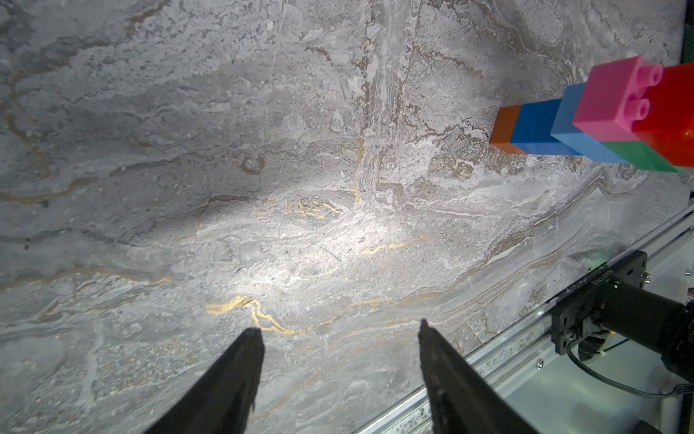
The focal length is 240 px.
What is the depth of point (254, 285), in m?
0.170
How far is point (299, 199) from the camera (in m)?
0.170
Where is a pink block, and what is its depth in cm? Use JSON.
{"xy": [613, 104], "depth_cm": 12.6}
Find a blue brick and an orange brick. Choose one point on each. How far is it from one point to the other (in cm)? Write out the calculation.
Blue brick: pixel (531, 137), depth ≈ 18.8 cm
Orange brick: pixel (507, 116), depth ≈ 20.8 cm
Gap across the image ≈ 2.3 cm
Depth gap = 20.8 - 18.8 = 2.0 cm
Distance = √(gap across the image² + depth gap²) = √(2.3² + 2.0²) = 3.0 cm
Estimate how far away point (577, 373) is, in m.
0.363
